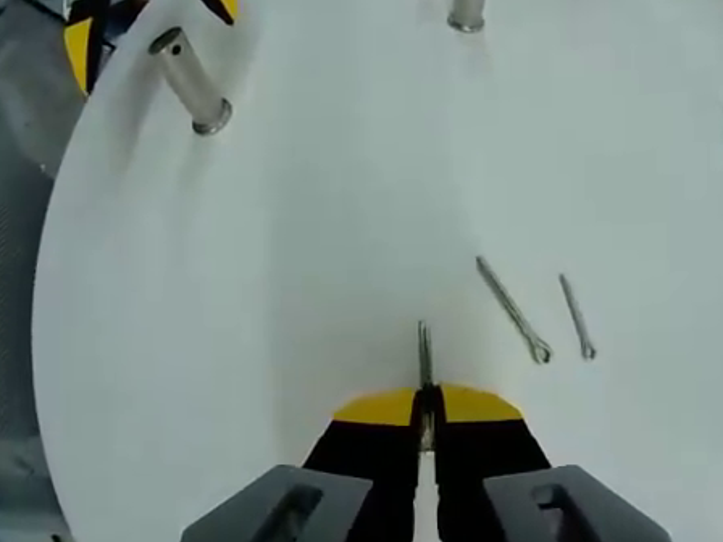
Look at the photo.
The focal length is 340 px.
<question>Assess if the surface at 304,26 is at a larger distance from the camera than the surface at 262,178. (Y/N)</question>
<answer>Y</answer>
<question>How far away does the surface at 267,145 sit from the point where this was shot? A rough figure will do.</question>
<answer>162 millimetres or so.</answer>
<question>what depth is the surface at 412,245 at
A rough figure will do.</question>
<answer>Its depth is about 140 millimetres.</answer>
<question>Tell me how far into the scene the surface at 672,389 sits, measured from the camera. A rough figure will do.</question>
<answer>Maybe 105 millimetres.</answer>
<question>what is distance of the surface at 221,205 to the camera
A rough figure will do.</question>
<answer>Estimated at 156 millimetres.</answer>
